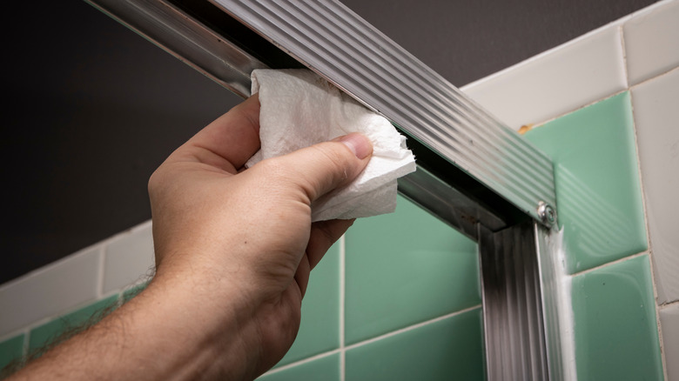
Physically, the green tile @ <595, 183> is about 0.104 m in length.
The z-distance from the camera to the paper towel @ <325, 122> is 0.723 m.
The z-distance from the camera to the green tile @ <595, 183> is 0.825 m.
